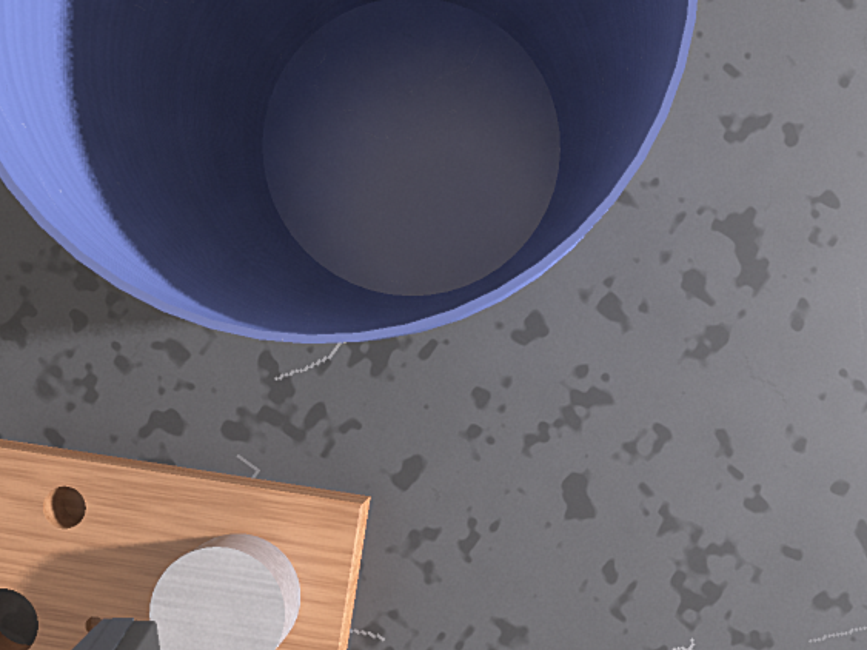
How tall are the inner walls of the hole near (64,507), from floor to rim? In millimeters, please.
11 millimeters

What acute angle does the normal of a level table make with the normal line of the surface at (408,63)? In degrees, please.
0 deg

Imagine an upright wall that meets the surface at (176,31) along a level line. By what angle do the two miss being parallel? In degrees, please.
7 deg

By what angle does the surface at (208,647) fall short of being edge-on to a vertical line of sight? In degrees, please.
90 deg

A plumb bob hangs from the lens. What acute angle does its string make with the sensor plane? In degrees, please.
85 deg

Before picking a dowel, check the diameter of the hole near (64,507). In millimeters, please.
10 millimeters

